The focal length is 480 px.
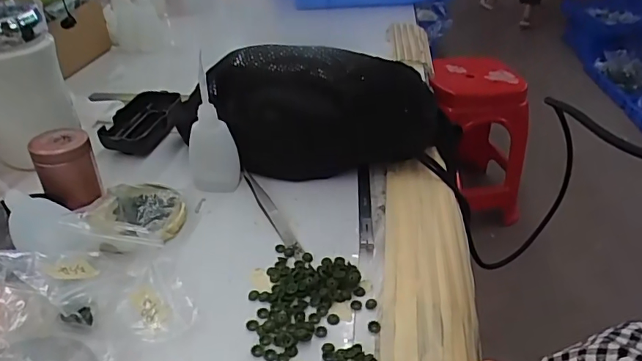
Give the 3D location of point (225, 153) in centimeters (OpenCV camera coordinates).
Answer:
(-8.6, -2.4, 43.2)

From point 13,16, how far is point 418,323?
0.414m

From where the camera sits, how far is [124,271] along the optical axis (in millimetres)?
351

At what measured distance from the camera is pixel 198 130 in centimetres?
41.7

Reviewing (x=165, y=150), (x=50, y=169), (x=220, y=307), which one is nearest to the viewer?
(x=220, y=307)

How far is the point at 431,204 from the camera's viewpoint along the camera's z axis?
426mm

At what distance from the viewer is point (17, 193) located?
36.5 cm

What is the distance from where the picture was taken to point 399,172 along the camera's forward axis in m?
0.463

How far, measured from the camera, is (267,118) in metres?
0.435

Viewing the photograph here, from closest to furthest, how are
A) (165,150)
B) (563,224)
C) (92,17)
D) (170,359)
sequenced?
(170,359)
(165,150)
(92,17)
(563,224)

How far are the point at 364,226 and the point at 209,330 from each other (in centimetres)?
14.8

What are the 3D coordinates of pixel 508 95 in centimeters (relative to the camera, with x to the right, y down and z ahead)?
(57.0, -25.7, 145.6)

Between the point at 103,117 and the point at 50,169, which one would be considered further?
the point at 103,117

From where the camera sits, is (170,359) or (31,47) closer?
(170,359)

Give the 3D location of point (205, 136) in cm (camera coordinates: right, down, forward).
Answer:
(-10.1, -3.8, 42.1)

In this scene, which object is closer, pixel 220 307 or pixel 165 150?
pixel 220 307

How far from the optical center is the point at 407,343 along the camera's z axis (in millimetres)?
302

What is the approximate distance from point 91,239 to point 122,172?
0.158 metres

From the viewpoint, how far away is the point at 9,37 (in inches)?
16.27

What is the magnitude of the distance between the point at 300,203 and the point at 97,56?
512 millimetres

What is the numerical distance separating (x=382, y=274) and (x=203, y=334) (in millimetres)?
132

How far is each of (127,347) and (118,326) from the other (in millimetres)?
22

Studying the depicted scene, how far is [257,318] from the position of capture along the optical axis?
12.70 inches
